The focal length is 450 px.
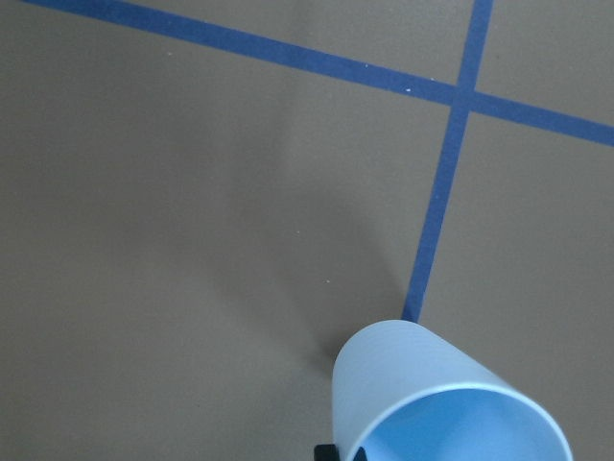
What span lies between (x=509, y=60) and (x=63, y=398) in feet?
0.907

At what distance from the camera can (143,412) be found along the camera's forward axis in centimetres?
22.4

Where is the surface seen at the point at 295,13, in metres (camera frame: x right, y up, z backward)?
(-0.006, 0.100, -0.204)

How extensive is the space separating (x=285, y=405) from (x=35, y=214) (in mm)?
153

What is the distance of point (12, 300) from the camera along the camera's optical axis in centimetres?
20.6

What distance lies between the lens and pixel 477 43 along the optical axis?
0.718 ft

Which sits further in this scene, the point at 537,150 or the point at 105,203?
the point at 537,150

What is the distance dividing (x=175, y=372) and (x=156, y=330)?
23 mm

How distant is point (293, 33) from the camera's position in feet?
0.674

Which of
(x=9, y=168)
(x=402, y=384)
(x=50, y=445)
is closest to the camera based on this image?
(x=402, y=384)

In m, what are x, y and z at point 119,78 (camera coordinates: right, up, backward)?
(-0.083, 0.068, -0.198)

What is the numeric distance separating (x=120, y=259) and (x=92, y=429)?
8.8cm

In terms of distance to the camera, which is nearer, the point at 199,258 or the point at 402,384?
the point at 402,384

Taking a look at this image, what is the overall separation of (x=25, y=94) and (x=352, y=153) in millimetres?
149

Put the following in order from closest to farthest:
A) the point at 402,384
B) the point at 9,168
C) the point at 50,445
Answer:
the point at 402,384 < the point at 9,168 < the point at 50,445

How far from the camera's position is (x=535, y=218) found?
23.9 centimetres

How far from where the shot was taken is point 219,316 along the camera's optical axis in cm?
22.2

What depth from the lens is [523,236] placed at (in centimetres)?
23.9

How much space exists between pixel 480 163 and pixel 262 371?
0.155 meters

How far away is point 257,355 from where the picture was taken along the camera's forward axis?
0.748 ft

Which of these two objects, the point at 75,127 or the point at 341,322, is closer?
the point at 75,127

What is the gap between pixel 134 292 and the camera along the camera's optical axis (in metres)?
0.214

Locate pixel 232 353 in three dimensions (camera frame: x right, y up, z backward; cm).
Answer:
(-3.8, -6.2, -22.6)
